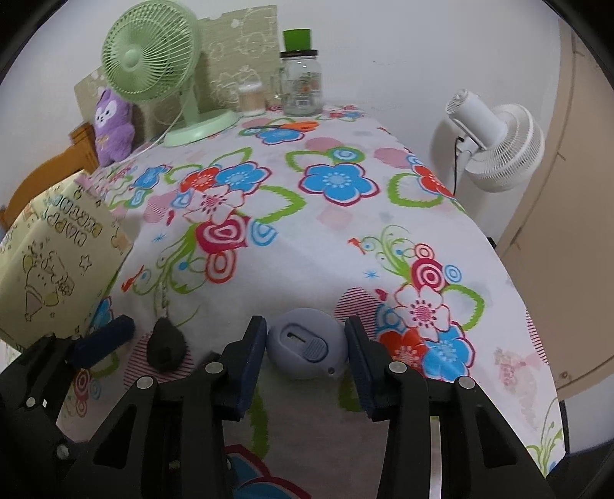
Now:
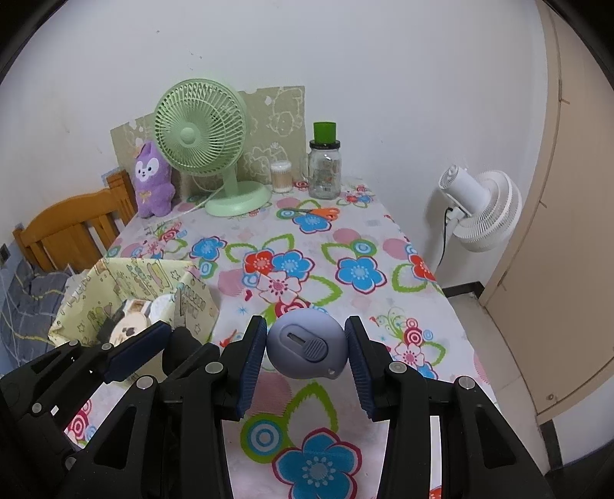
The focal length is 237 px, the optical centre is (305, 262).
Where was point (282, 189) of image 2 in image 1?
[252, 112]
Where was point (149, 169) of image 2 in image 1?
[106, 113]
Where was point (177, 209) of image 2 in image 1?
[137, 150]
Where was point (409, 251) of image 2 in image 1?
[413, 161]
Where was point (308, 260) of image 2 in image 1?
[264, 170]
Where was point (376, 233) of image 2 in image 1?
[365, 142]
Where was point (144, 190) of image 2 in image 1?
[102, 136]
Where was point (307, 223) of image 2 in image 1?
[273, 136]
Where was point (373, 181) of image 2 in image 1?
[368, 106]
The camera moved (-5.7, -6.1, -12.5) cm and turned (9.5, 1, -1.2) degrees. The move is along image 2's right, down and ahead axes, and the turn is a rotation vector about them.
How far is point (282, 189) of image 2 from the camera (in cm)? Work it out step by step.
In image 1: (252, 112)
Lens distortion: too large to triangulate
Depth ≈ 60.6 cm
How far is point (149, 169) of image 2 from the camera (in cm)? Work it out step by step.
In image 1: (106, 113)
Lens distortion: too large to triangulate
Depth ≈ 49.8 cm
